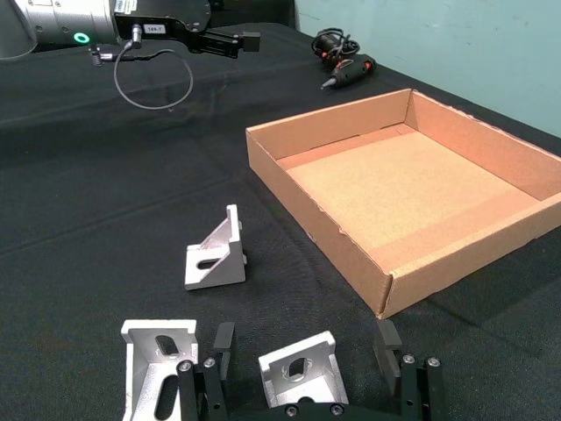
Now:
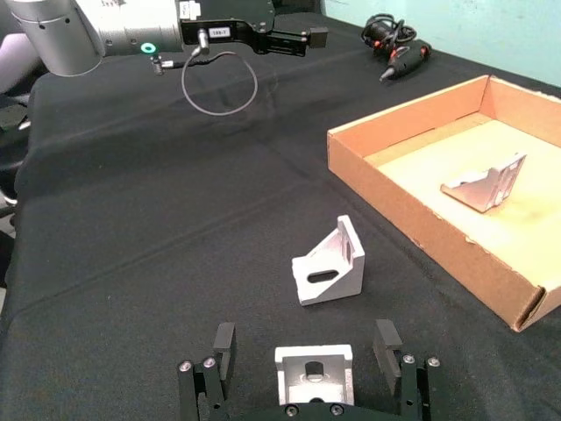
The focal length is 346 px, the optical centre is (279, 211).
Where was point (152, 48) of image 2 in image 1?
[85, 38]
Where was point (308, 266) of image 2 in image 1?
[200, 253]
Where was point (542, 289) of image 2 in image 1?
[390, 277]
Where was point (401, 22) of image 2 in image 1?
[348, 36]
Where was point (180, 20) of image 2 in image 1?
[114, 13]
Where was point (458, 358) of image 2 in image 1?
hidden
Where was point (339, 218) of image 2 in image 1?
[228, 207]
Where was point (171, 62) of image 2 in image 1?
[110, 55]
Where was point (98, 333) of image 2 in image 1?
out of view
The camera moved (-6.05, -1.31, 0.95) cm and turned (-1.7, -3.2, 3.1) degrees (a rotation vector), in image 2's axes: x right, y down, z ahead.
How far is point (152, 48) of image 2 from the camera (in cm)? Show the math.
In image 1: (85, 38)
Lens distortion: small
Corrected for the turn = (85, 38) rotated by (1.7, 3.2, -3.1) degrees = (98, 41)
Parallax in x = 98 - 152 = -54 px
Pixels from centre = 98 - 279 = -181 px
Depth = (focal length · move right - pixels from centre · move ahead) / parallax = (346 · (-6.05) - (-181) · 0.95) / (-54) = (-2093.3 - (-171.95)) / (-54) = -1921.35 / (-54) = 35.6 cm
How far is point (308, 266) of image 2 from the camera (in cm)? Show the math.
In image 1: (200, 253)
Lens distortion: small
Corrected for the turn = (200, 253) rotated by (1.7, 3.2, -3.1) degrees = (222, 246)
Parallax in x = 222 - 308 = -86 px
Pixels from centre = 222 - 279 = -57 px
Depth = (focal length · move right - pixels from centre · move ahead) / parallax = (346 · (-6.05) - (-57) · 0.95) / (-86) = (-2093.3 - (-54.15)) / (-86) = -2039.15 / (-86) = 23.7 cm
